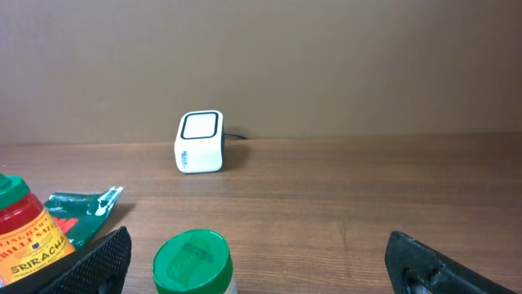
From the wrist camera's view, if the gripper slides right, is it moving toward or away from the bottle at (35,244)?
away from
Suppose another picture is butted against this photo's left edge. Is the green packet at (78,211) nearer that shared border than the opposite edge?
yes
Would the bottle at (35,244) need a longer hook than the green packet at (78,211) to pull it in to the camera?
no
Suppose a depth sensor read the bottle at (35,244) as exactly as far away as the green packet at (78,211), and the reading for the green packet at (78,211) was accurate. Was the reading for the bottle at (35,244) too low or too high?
too high
